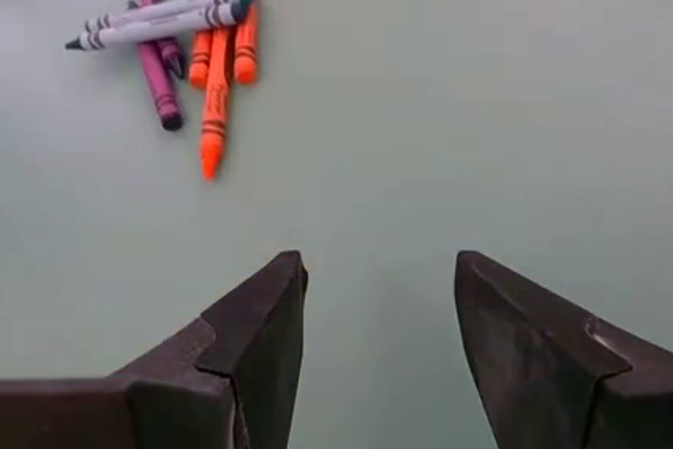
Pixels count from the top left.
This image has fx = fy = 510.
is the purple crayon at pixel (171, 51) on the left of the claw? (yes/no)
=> Yes
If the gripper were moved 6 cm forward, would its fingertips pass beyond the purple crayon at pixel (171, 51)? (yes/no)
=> No
